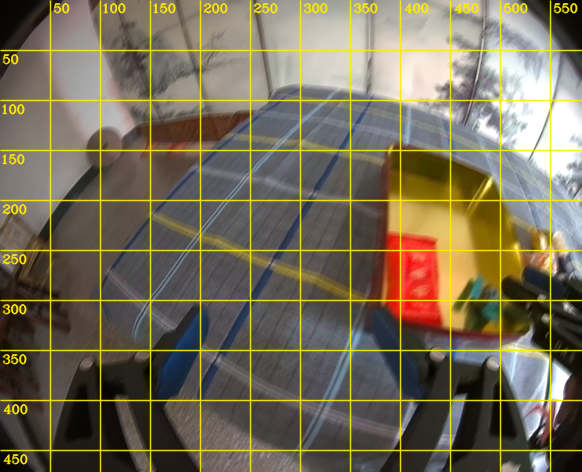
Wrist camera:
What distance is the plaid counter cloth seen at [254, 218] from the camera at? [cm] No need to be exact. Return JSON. {"answer_cm": 26}
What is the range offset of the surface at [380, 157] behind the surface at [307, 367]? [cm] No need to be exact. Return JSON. {"answer_cm": 15}
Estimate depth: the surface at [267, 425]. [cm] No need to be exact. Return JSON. {"answer_cm": 14}
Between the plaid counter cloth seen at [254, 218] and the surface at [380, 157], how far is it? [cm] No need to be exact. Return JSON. {"answer_cm": 22}
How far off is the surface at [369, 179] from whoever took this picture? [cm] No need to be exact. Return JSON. {"answer_cm": 29}
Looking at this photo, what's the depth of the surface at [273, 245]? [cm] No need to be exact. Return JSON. {"answer_cm": 24}
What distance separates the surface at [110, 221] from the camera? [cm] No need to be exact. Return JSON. {"answer_cm": 128}
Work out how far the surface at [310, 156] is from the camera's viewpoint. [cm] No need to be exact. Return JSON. {"answer_cm": 33}
